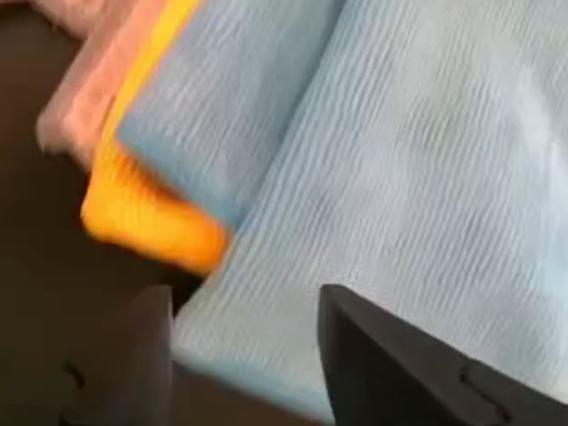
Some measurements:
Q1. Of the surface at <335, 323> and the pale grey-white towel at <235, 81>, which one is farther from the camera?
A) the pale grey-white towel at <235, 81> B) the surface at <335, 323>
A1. A

